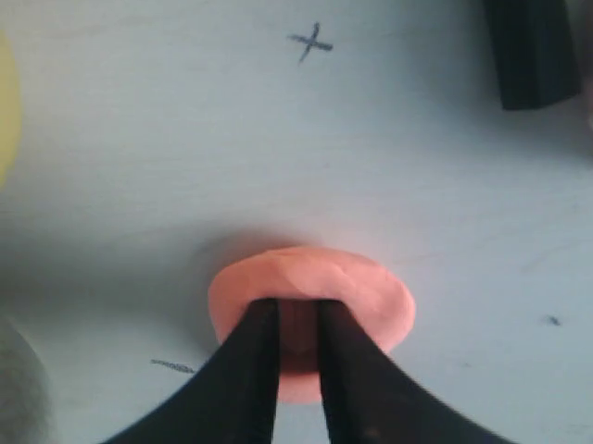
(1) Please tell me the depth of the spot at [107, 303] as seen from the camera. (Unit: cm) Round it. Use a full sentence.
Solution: In this image, the depth of the spot at [107, 303] is roughly 14 centimetres.
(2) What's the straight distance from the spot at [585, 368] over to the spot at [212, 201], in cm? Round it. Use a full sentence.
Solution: The direct distance between the spot at [585, 368] and the spot at [212, 201] works out to 12 centimetres.
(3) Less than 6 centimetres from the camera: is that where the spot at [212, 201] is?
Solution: No
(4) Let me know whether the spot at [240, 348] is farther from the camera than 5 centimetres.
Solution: Yes
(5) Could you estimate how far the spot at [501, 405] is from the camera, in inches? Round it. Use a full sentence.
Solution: In camera coordinates, the spot at [501, 405] has a depth of 6 inches.
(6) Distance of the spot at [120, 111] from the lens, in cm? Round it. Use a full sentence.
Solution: The spot at [120, 111] is at a depth of 12 centimetres.
